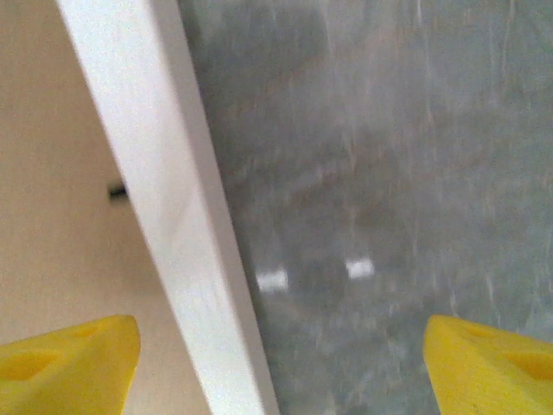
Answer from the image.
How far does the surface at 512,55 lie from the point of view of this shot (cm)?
10 centimeters
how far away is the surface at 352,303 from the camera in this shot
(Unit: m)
0.13 meters
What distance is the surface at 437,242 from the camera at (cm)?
12 centimeters
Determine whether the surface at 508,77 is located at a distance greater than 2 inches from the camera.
yes
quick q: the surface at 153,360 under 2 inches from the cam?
no
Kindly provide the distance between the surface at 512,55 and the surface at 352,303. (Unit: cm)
10 centimeters
